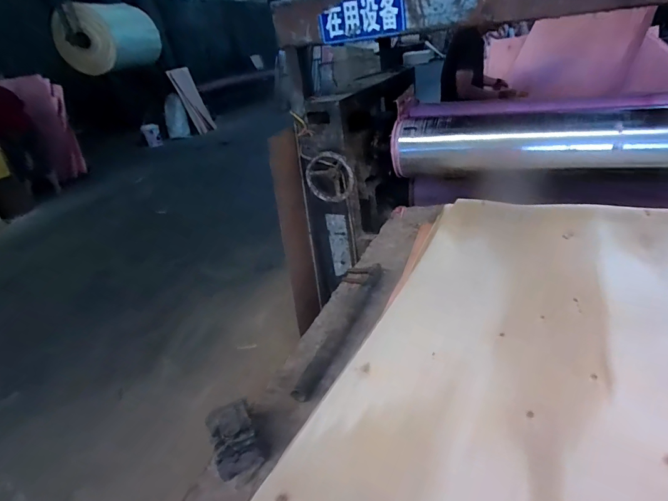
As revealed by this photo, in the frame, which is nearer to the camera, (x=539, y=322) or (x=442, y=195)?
(x=539, y=322)

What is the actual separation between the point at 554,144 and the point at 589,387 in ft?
2.793

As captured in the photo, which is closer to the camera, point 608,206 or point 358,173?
point 608,206

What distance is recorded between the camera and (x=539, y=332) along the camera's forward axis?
2.423 ft

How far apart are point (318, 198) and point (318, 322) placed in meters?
0.505

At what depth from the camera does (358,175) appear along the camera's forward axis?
139.8cm

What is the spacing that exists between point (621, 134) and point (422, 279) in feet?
2.561

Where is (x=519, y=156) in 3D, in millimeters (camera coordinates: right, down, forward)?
(622, -315, 1251)

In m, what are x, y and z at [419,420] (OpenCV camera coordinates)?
(0.133, 0.261, 0.591)

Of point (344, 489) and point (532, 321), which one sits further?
point (532, 321)

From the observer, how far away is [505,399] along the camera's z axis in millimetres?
612

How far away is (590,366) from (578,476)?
23.1 centimetres

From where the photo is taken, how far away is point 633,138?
1.077 metres

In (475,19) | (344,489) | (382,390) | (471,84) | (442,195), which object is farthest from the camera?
(471,84)

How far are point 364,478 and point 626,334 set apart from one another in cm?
55.7

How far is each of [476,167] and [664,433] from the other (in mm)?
993

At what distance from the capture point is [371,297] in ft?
3.466

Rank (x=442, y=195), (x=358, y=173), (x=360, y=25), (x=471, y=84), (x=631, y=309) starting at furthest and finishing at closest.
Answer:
(x=471, y=84) → (x=442, y=195) → (x=358, y=173) → (x=360, y=25) → (x=631, y=309)

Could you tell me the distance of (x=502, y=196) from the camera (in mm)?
1340

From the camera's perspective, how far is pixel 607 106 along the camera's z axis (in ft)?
3.919

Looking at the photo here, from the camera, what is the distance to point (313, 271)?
156.0cm

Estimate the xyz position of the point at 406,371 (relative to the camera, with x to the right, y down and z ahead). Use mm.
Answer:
(130, 214, 682)

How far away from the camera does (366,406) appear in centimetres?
61.4
